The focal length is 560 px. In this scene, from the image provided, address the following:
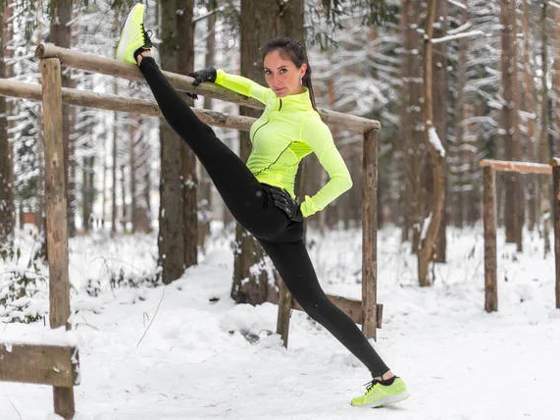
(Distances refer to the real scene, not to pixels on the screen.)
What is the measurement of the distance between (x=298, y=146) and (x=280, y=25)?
114 inches

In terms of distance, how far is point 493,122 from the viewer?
1943 cm

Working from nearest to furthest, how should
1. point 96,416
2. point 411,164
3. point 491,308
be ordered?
point 96,416, point 491,308, point 411,164

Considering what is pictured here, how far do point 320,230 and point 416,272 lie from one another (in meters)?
8.98

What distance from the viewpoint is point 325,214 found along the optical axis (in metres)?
22.8

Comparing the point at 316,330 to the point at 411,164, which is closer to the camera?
the point at 316,330

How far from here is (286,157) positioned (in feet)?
10.2

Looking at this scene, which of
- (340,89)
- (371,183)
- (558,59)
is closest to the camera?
(371,183)

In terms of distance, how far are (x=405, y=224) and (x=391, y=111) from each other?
5.09m

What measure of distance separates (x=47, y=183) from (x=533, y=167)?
4.98m

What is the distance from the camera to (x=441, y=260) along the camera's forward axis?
1036cm

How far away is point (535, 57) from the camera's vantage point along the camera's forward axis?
57.0 ft

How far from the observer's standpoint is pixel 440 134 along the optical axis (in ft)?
32.1

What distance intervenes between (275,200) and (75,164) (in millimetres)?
13895

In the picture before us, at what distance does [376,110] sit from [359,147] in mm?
4050

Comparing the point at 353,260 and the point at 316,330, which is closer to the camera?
the point at 316,330

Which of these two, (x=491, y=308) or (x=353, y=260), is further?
(x=353, y=260)

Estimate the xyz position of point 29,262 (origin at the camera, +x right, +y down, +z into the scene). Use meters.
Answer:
(-2.68, 0.56, 6.03)

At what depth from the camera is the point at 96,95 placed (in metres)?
3.27

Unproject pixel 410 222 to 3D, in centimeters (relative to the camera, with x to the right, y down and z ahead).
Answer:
(325, 31, 1405)

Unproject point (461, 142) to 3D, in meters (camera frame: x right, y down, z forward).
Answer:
(7.16, -2.65, 22.24)

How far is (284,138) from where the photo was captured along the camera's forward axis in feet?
10.0

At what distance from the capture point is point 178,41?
6939 millimetres
